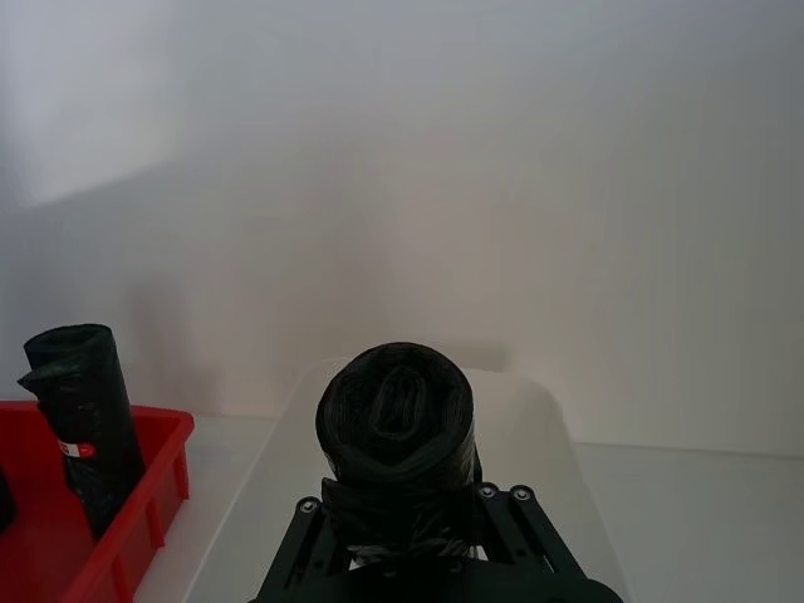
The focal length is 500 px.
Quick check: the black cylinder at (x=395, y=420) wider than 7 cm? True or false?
False.
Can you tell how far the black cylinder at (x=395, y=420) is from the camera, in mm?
124 mm.
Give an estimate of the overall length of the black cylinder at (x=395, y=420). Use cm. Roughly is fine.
5 cm.
